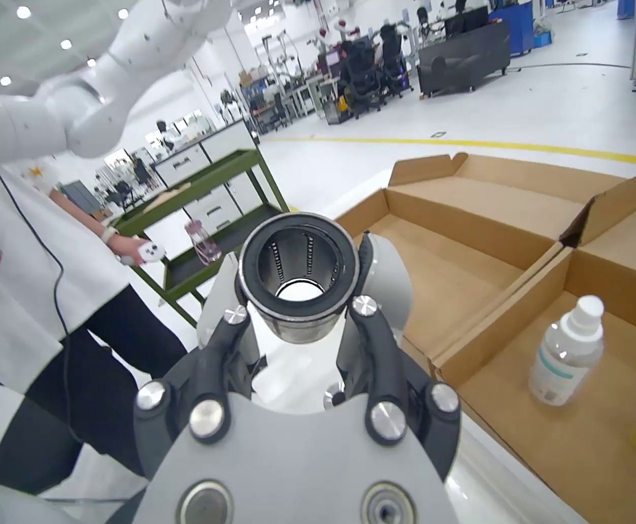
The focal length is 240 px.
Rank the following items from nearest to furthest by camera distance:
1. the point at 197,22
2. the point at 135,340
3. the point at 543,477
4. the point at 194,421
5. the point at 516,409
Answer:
the point at 194,421 → the point at 543,477 → the point at 516,409 → the point at 197,22 → the point at 135,340

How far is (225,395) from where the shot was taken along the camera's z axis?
0.063 metres

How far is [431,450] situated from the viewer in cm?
6.0

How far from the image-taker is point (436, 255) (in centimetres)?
41.2

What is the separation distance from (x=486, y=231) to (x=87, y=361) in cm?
80.7

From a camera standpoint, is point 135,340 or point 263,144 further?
point 263,144

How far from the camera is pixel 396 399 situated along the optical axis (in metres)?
0.065

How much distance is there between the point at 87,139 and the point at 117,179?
5756mm

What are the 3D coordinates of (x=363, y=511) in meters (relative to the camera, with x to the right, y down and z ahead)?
(0.009, 0.049, 0.046)

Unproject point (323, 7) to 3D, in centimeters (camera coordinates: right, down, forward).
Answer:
(12.1, -549.8, 479.4)

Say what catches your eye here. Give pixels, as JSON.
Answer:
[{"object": "sleeve", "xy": [297, 328]}]

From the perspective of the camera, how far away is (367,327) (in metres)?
0.084

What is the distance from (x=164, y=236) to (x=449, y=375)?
4.052 meters

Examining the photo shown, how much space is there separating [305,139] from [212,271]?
436.8 cm

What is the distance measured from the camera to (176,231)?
11.364ft

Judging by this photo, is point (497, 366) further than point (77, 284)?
No

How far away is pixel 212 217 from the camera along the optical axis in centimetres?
202.7

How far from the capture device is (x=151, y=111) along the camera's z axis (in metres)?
4.820
